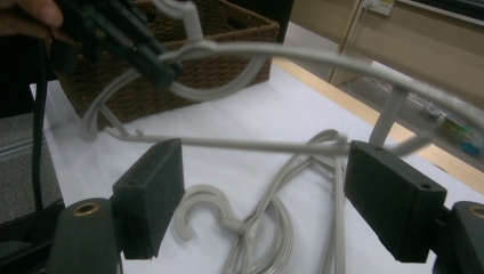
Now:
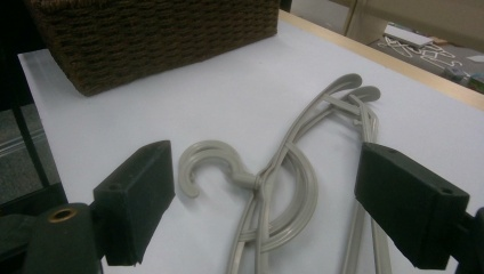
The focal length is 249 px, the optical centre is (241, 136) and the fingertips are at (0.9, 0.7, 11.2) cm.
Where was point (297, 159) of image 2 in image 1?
[277, 208]
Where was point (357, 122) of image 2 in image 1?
[332, 176]
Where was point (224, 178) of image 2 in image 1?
[214, 222]
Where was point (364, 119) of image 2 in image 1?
[338, 172]
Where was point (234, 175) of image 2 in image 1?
[223, 220]
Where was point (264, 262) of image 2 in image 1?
out of view
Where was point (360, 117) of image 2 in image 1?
[334, 170]
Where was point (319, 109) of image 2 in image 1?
[301, 158]
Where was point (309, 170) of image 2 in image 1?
[287, 219]
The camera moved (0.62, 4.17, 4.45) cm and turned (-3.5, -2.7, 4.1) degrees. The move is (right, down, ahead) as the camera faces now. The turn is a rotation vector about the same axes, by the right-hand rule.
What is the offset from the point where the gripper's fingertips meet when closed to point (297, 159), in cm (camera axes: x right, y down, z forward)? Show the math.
Same point in image 1: (277, 208)
Lens distortion: small
With the camera's turn undone = (277, 208) rotated by (3.5, 2.7, -4.1) degrees = (293, 189)
Parallax in y = 189 - 159 = 30 px
Pixels from centre = 189 - 136 = 53 px
Depth = (focal length × move down - pixels from centre × move ahead) / parallax = (249 × 4.17 - 53 × 4.45) / 30 = (1038.33 - 235.85) / 30 = 802.48 / 30 = 26.7 cm
Right of the camera = (x - centre x) × depth / focal length = (297 - 241) × 26.7 / 249 = 6.0 cm
Down from the camera = (y - centre y) × depth / focal length = (159 - 136) × 26.7 / 249 = 2.5 cm
Offset = (right, down, depth) - fingertips = (6.0, 2.5, 26.7) - (0.9, 0.7, 11.2) = (5.1, 1.8, 15.5) cm
Between the fingers? no
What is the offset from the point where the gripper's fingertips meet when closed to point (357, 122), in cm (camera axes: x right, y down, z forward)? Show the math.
Same point in image 1: (332, 176)
Lens distortion: small
With the camera's turn undone = (332, 176) rotated by (3.5, 2.7, -4.1) degrees = (347, 154)
Parallax in y = 154 - 122 = 32 px
Pixels from centre = 154 - 136 = 18 px
Depth = (focal length × move down - pixels from centre × move ahead) / parallax = (249 × 4.17 - 18 × 4.45) / 32 = (1038.33 - 80.1) / 32 = 958.23 / 32 = 29.9 cm
Right of the camera = (x - centre x) × depth / focal length = (357 - 241) × 29.9 / 249 = 13.9 cm
Down from the camera = (y - centre y) × depth / focal length = (122 - 136) × 29.9 / 249 = -1.7 cm
Offset = (right, down, depth) - fingertips = (13.9, -1.7, 29.9) - (0.9, 0.7, 11.2) = (13.0, -2.4, 18.7) cm
Between the fingers? no
